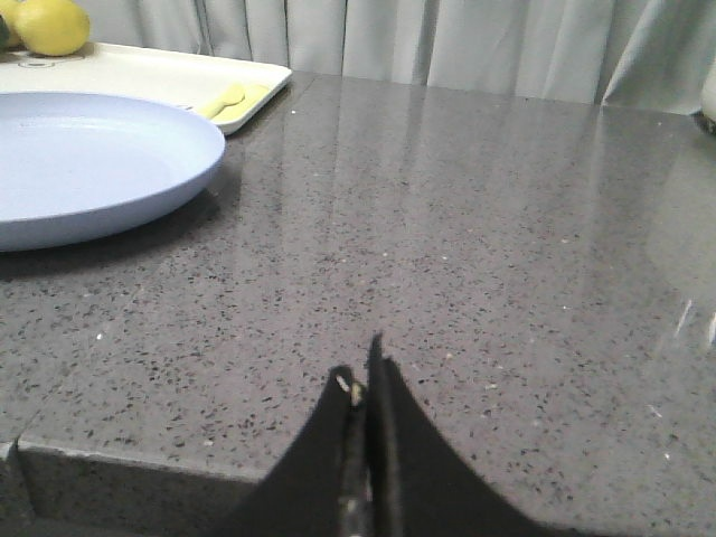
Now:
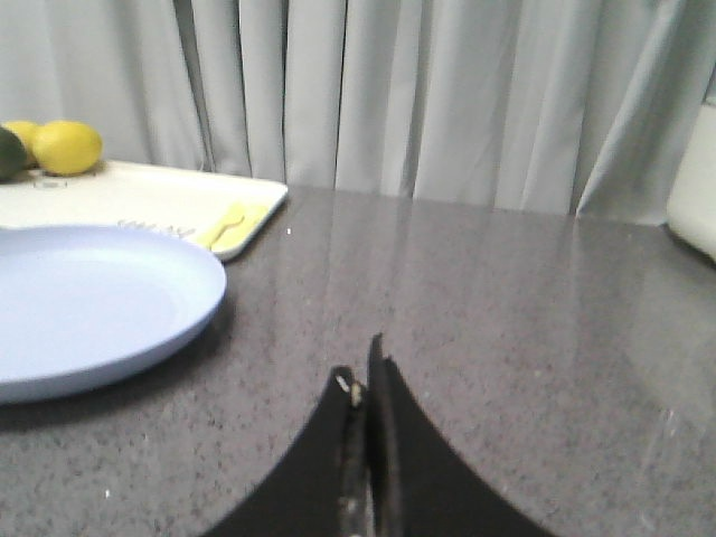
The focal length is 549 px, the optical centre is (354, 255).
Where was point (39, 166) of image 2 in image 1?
[25, 46]
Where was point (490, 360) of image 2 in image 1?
[512, 229]
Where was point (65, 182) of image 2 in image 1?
[52, 63]
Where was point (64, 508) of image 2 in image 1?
[51, 349]
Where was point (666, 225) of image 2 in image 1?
[699, 114]
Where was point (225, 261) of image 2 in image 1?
[225, 134]
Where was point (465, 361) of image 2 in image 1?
[486, 230]
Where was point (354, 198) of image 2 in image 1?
[362, 85]
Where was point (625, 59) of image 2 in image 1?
out of view
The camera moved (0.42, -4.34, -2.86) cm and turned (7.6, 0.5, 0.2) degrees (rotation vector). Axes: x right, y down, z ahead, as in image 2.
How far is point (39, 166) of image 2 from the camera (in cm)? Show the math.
In image 1: (25, 46)
Lens distortion: small
Without the rotation = (25, 46) rotated by (-7.6, -0.5, -0.2) degrees = (31, 126)
Parallax in y = 126 - 166 = -40 px
Pixels from centre = 126 - 255 = -129 px
Depth = (focal length · move down - pixels from centre · move ahead) / parallax = (549 · (-4.34) - (-129) · (-2.86)) / (-40) = (-2382.66 - 368.94) / (-40) = -2751.6 / (-40) = 68.8 cm
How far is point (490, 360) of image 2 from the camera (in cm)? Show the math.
In image 1: (512, 229)
Lens distortion: small
Without the rotation = (512, 229) rotated by (-7.6, -0.5, -0.2) degrees = (507, 301)
Parallax in y = 301 - 360 = -59 px
Pixels from centre = 301 - 255 = 46 px
Depth = (focal length · move down - pixels from centre · move ahead) / parallax = (549 · (-4.34) - 46 · (-2.86)) / (-59) = (-2382.66 - (-131.56)) / (-59) = -2251.1 / (-59) = 38.2 cm
